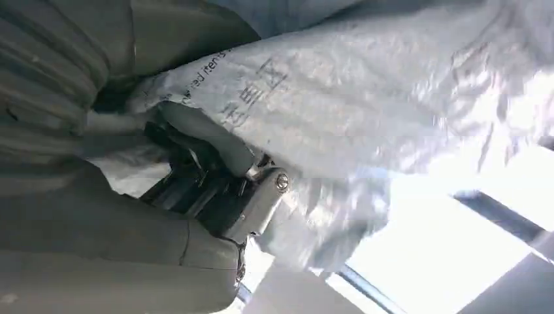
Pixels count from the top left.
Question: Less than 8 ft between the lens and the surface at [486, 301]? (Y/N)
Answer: Y.

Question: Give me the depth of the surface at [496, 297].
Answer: 4.5 ft from the camera.

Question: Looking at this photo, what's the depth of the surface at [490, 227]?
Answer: About 5.1 ft from the camera.

